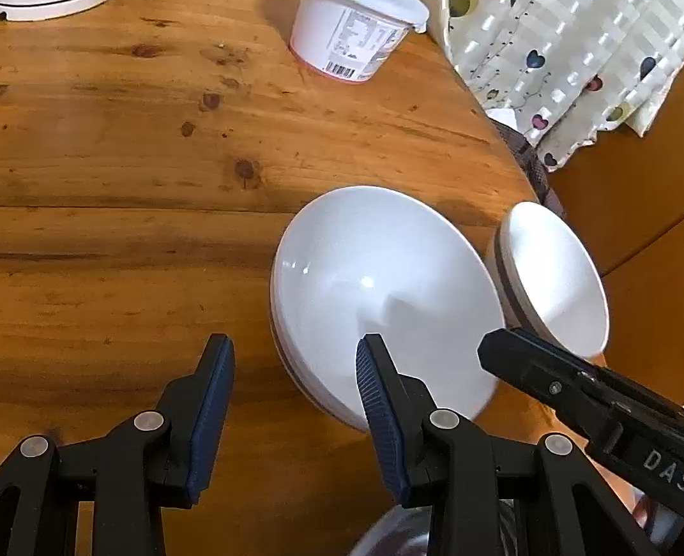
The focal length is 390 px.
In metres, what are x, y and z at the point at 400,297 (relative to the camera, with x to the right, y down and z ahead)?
(0.030, 0.010, 0.196)

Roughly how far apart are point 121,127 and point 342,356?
187 millimetres

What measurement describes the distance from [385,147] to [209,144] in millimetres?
143

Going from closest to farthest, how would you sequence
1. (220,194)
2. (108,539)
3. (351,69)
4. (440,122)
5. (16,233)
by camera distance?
(108,539)
(16,233)
(220,194)
(351,69)
(440,122)

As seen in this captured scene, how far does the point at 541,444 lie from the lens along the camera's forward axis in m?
0.073

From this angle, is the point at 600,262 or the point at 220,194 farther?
the point at 600,262

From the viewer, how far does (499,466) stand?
7.3 centimetres

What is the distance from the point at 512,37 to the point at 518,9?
7.1 cm

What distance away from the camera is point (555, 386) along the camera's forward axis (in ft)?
0.439

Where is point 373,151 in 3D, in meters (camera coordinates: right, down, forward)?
(0.026, -0.097, 0.294)

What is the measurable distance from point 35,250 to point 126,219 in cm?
5.2

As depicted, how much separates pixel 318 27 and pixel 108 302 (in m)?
0.269

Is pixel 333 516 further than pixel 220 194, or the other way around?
pixel 220 194

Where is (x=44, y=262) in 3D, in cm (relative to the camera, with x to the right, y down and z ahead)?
(-14.2, -0.5, 14.9)

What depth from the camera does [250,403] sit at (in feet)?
0.561

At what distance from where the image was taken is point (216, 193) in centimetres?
21.2

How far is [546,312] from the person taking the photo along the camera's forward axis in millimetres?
270

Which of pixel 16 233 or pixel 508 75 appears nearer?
pixel 16 233

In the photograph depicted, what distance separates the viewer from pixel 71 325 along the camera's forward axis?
145 mm

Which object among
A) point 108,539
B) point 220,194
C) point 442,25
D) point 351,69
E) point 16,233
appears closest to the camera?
point 108,539

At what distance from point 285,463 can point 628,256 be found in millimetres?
979

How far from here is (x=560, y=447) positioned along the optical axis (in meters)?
0.071

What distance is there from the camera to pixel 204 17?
29.2 cm
